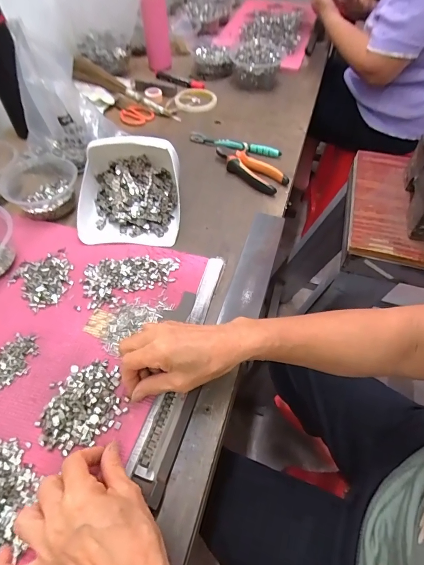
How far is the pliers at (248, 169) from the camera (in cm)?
61.8
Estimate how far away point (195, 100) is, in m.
0.776
